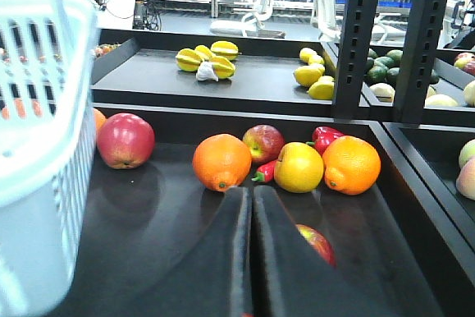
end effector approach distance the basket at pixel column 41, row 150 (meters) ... 0.108
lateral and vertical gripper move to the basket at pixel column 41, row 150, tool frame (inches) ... 4.5 left, then 1.2 down
